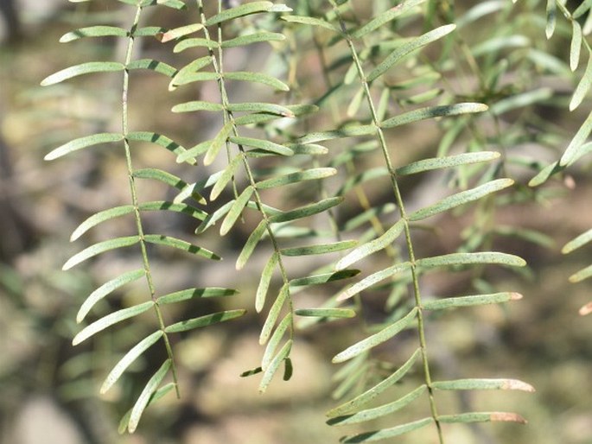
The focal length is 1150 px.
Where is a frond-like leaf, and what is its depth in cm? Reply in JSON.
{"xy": [376, 338], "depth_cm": 24.0}
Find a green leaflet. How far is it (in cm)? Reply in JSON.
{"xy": [471, 260], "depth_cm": 23.7}
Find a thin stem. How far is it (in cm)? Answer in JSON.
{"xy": [135, 202], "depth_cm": 24.5}
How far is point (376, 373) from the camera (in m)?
0.315
